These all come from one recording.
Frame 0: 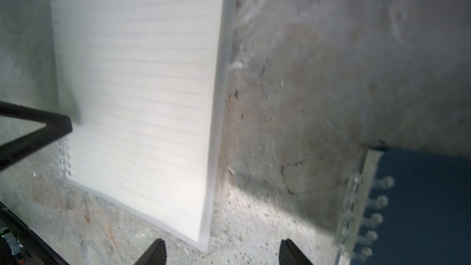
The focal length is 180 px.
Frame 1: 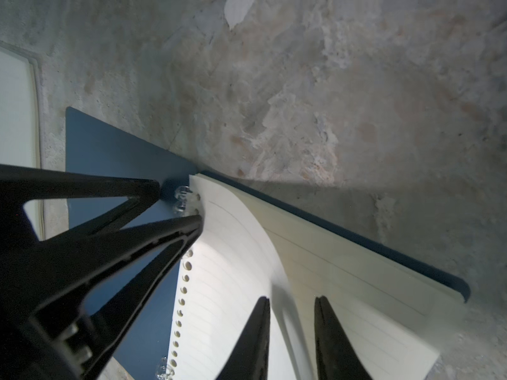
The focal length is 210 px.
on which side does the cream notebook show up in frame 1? Right
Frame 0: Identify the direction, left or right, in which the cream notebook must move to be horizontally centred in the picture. Right
